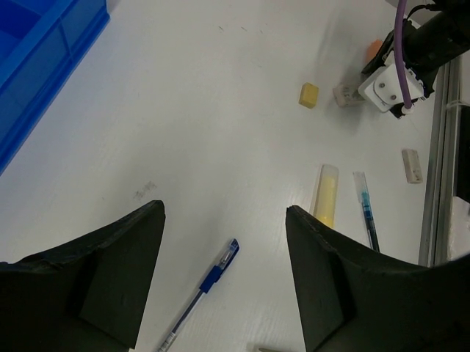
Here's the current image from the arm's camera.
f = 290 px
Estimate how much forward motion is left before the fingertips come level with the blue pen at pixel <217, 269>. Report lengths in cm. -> 3.9 cm
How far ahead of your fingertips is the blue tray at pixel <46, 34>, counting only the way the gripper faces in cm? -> 17.2 cm
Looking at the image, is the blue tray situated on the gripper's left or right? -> left
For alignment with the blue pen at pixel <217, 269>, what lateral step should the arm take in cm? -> left by 1.3 cm
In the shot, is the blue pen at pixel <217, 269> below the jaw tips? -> yes
